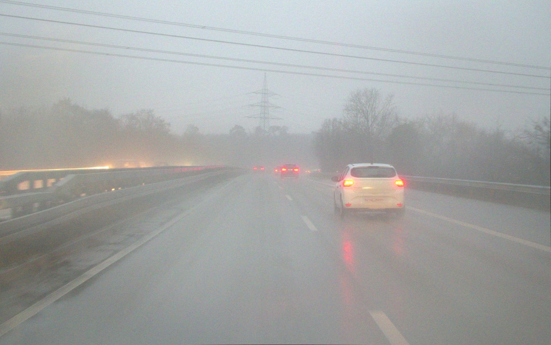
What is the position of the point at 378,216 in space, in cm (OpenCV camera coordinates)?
(267, 119, 2505)

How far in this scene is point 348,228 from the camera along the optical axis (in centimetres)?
2522

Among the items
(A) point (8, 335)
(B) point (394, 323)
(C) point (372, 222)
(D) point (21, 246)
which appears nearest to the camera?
(A) point (8, 335)

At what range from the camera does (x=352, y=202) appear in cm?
2528

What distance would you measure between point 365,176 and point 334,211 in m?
1.19

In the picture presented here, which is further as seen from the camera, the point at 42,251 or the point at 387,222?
the point at 387,222

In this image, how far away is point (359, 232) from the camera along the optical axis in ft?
82.3

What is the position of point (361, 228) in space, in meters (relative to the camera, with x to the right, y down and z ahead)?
(2.25, 1.52, 25.18)

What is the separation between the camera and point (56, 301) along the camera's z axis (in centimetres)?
1067

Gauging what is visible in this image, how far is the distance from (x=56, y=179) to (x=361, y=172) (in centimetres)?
804

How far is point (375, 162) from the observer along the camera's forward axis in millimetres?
25304

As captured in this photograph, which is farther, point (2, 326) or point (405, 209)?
point (405, 209)

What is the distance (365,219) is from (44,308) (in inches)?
621

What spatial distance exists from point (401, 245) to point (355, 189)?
6.13ft

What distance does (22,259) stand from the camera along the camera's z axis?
44.2ft

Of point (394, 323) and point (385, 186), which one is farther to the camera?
point (385, 186)

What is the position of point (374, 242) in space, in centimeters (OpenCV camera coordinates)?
(257, 186, 2508)

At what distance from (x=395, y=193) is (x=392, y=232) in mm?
1006

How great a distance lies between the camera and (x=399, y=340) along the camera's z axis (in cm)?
861

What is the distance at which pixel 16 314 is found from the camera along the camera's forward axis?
9.72 metres

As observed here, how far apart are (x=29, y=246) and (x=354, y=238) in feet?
38.6

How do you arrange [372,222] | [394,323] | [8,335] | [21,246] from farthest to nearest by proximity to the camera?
[372,222] > [21,246] > [394,323] > [8,335]

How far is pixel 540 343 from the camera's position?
826 centimetres
